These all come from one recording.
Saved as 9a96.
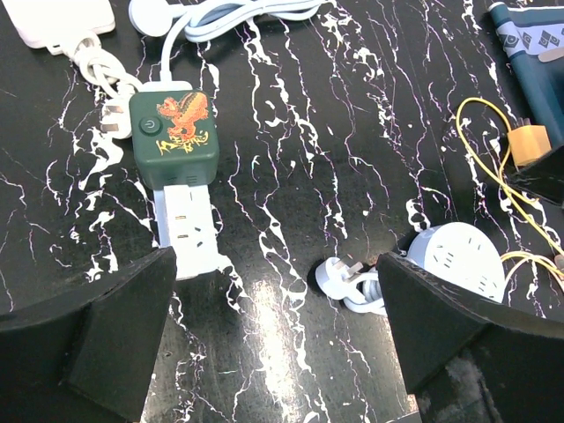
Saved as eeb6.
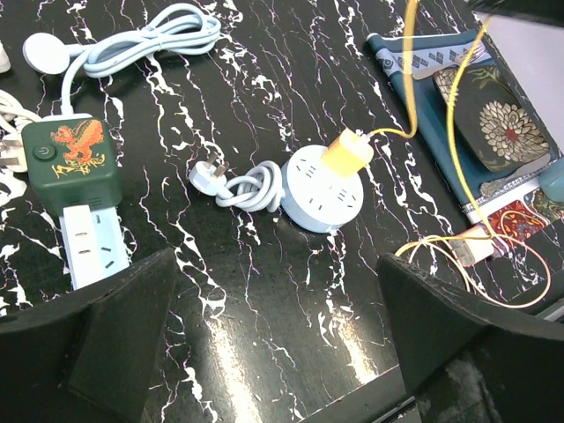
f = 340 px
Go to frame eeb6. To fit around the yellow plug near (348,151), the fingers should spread 43 millimeters.
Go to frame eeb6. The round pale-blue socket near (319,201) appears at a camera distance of 379 millimeters.
